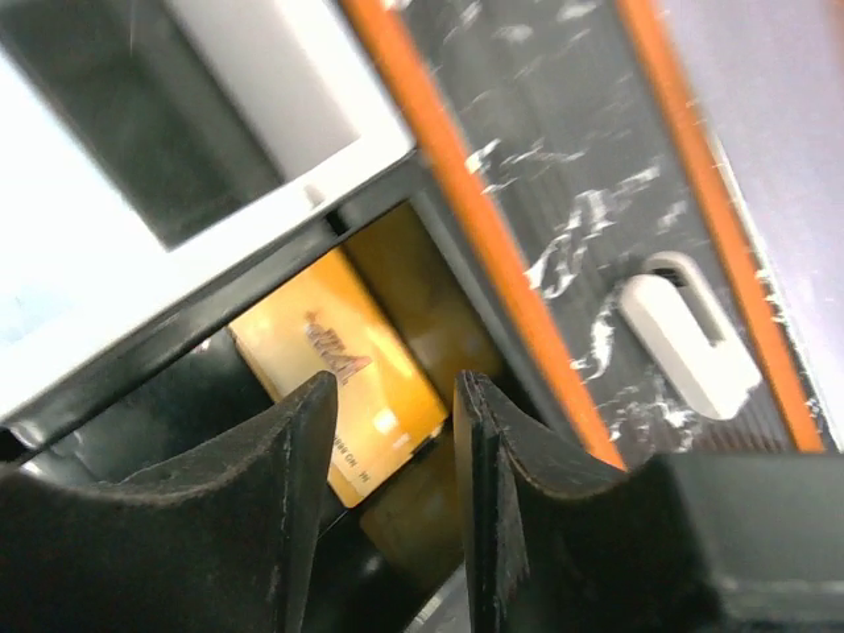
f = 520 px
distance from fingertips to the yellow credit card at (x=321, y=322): 68 millimetres
